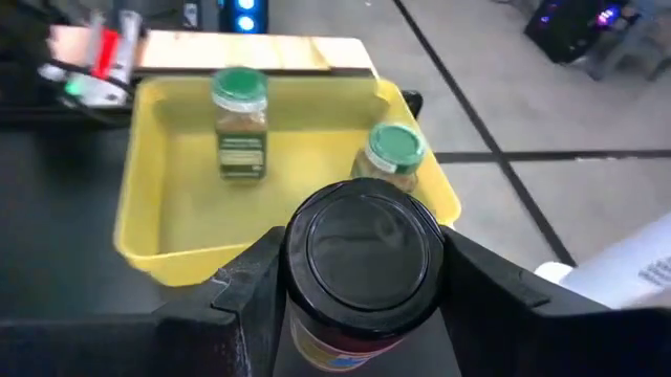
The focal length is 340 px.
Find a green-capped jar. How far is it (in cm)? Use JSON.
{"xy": [238, 82], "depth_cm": 26.4}
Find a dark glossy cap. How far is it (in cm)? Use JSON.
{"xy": [362, 252], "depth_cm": 8.9}
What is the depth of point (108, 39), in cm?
29.7
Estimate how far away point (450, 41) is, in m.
2.368
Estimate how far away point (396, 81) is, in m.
1.948
